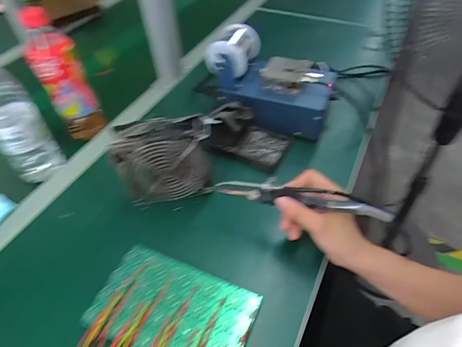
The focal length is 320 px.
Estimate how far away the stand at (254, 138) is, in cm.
52.4
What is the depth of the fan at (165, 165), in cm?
45.5
